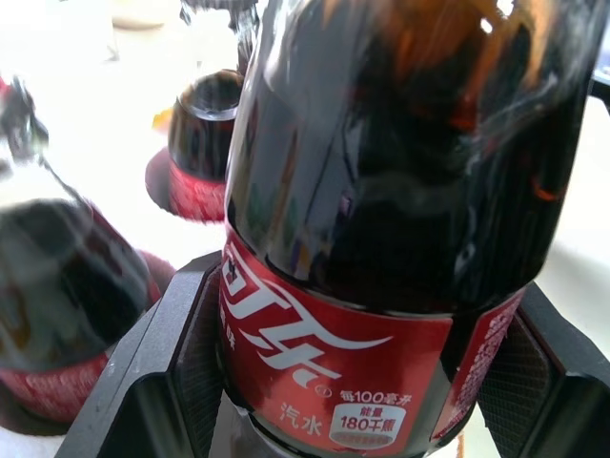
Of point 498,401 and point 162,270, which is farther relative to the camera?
point 162,270

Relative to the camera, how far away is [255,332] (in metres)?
0.06

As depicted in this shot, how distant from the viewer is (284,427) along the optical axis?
0.07m

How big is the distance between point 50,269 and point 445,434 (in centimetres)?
9.8

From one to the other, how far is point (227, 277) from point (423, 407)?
0.127 ft

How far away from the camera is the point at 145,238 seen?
6.21 inches

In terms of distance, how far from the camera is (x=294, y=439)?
65 mm

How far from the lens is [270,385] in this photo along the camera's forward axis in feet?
0.21

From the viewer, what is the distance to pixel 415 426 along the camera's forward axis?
0.06 metres

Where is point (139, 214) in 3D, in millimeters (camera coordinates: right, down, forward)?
(-72, -8, 165)

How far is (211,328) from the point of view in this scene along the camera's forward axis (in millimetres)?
73

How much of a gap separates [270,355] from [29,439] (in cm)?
8.8

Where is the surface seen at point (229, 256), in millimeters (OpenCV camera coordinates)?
(-13, 4, 63)

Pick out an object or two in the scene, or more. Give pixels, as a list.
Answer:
- cola bottle [380, 192]

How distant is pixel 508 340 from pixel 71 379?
11.1cm

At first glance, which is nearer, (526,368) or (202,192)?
(526,368)

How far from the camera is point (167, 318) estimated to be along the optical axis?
0.220 ft
